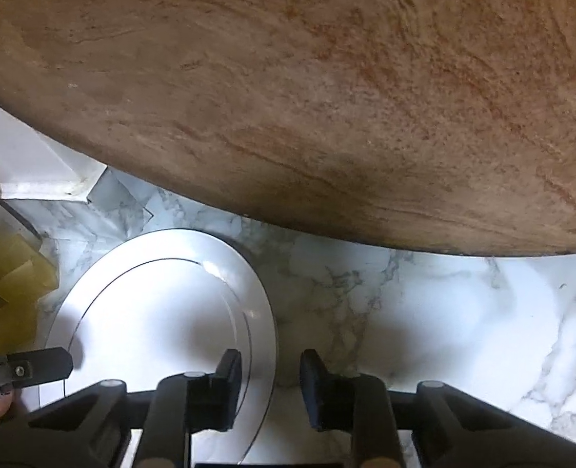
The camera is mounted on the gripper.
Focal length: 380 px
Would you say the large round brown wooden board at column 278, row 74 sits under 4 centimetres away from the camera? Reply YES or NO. NO.
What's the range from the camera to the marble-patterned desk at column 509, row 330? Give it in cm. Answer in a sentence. That's 14.5 centimetres.
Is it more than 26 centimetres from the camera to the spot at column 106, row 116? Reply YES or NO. NO.
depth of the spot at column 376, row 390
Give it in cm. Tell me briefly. Around 8.6 centimetres.
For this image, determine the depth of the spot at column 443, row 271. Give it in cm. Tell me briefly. Maybe 17.0 centimetres.
